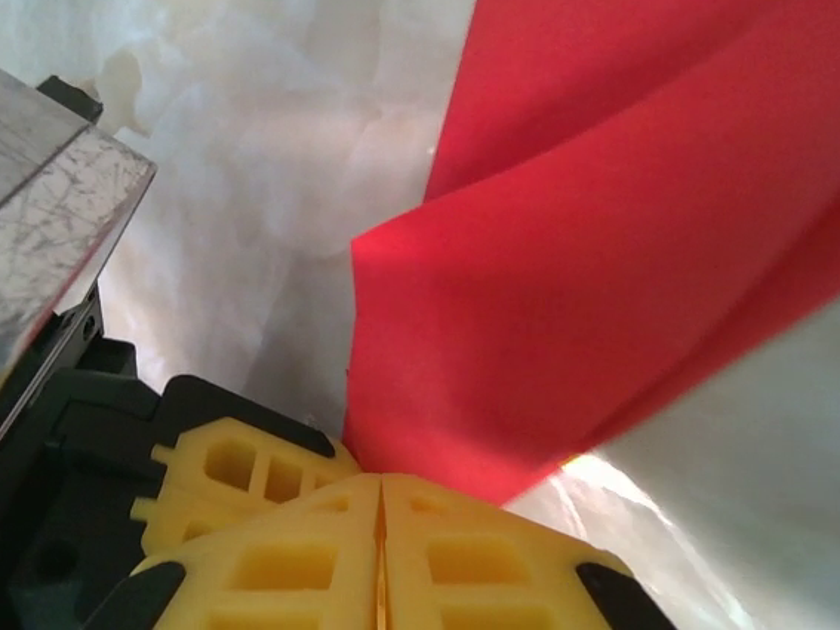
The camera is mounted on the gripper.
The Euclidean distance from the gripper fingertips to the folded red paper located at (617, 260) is 5.3 cm.
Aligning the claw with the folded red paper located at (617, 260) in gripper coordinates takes 3.6 cm right and 3.6 cm up.
